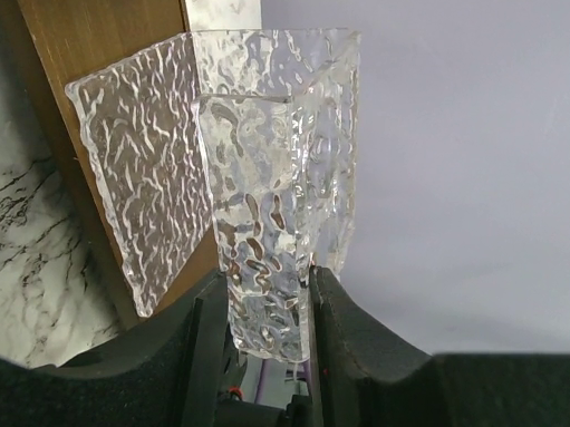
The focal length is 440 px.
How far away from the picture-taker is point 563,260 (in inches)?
19.92

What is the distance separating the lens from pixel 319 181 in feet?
0.476

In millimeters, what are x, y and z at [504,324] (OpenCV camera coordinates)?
(292, 148, 572)

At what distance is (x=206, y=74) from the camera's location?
0.680 ft

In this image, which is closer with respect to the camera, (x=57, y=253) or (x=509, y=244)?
(x=57, y=253)

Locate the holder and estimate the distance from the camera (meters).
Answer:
(261,172), 0.123 meters

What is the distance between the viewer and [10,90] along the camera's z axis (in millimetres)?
147

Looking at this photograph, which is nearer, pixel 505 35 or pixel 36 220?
pixel 36 220

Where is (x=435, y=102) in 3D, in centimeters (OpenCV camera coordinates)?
(15.8, -11.7, 45.8)

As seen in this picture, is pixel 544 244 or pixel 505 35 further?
pixel 544 244

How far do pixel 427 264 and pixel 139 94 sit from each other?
46.7 cm

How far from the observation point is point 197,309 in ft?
0.336

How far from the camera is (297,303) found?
0.149 metres

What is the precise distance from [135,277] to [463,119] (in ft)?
1.297

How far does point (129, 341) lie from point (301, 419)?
0.267 m

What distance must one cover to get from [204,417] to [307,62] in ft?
0.482

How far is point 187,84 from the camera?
0.204 meters

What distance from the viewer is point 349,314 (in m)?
0.098
